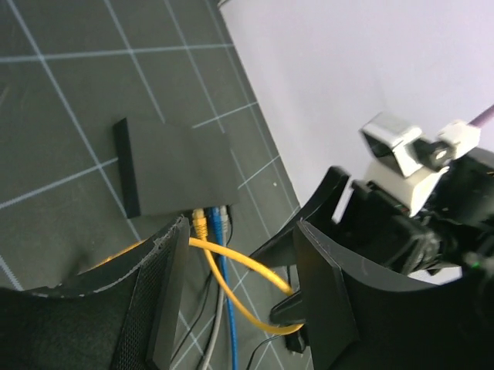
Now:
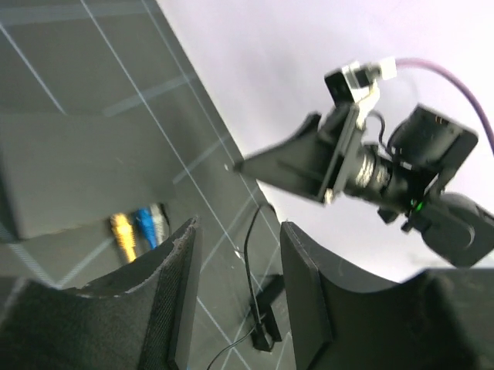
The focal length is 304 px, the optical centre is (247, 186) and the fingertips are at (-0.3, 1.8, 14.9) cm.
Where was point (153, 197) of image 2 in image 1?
[222, 200]
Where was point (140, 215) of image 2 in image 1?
[212, 213]
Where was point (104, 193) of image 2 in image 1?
[191, 191]
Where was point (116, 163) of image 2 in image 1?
[199, 168]
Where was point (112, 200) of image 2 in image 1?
[194, 197]
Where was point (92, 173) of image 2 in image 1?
[184, 173]
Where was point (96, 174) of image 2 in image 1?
[186, 175]
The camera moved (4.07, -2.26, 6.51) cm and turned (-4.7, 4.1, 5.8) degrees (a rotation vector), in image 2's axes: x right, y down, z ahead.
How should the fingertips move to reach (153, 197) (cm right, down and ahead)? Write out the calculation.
Match in image 1: (222, 200)
Lens distortion: small
Without the rotation = (222, 200) rotated by (4.7, -4.1, -5.8) degrees = (200, 179)
Parallax in x = 200 - 153 = 47 px
Pixels from centre = 200 - 247 = -47 px
Depth = (focal length * move right - pixels from centre * move ahead) / parallax = (304 * 4.07 - (-47) * 6.51) / 47 = (1237.28 - (-305.97)) / 47 = 1543.25 / 47 = 32.8 cm
Right of the camera = (x - centre x) * depth / focal length = (153 - 247) * 32.8 / 304 = -10.1 cm
Down from the camera = (y - centre y) * depth / focal length = (197 - 186) * 32.8 / 304 = 1.2 cm
Offset = (right, down, depth) - fingertips = (-10.1, 1.2, 32.8) - (-0.3, 1.8, 14.9) = (-9.8, -0.6, 17.9) cm
If I closed now, would that point be between the fingertips? no
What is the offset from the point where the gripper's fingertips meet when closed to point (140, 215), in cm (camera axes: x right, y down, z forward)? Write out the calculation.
Match in image 1: (212, 213)
Lens distortion: small
Without the rotation = (212, 213) rotated by (4.7, -4.1, -5.8) degrees = (192, 193)
Parallax in x = 192 - 140 = 52 px
Pixels from centre = 192 - 247 = -55 px
Depth = (focal length * move right - pixels from centre * move ahead) / parallax = (304 * 4.07 - (-55) * 6.51) / 52 = (1237.28 - (-358.05)) / 52 = 1595.33 / 52 = 30.7 cm
Right of the camera ~ -11.0 cm
Down from the camera ~ 2.9 cm
Offset = (right, down, depth) - fingertips = (-11.0, 2.9, 30.7) - (-0.3, 1.8, 14.9) = (-10.7, 1.1, 15.8) cm
If I closed now, would that point be between the fingertips? no
